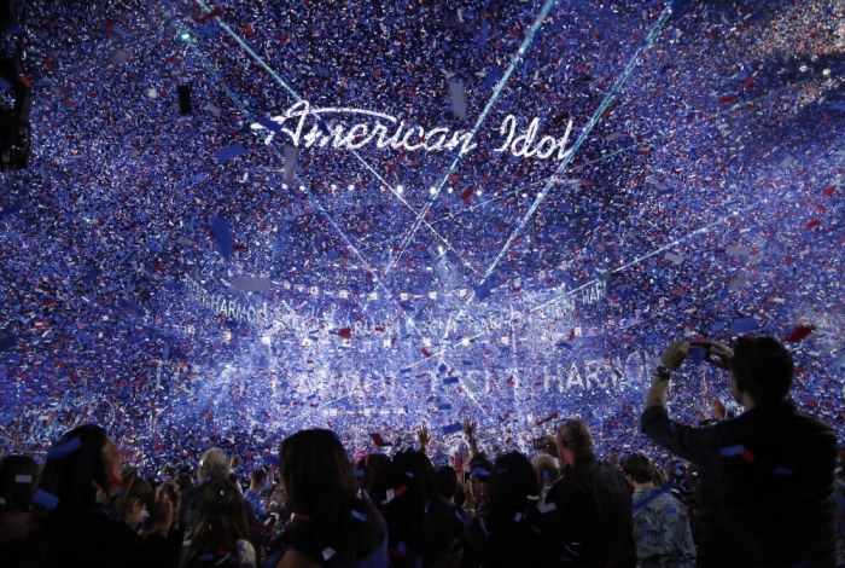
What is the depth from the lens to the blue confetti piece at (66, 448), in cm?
232.4
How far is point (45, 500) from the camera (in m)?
2.227
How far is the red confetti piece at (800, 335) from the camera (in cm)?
516.2
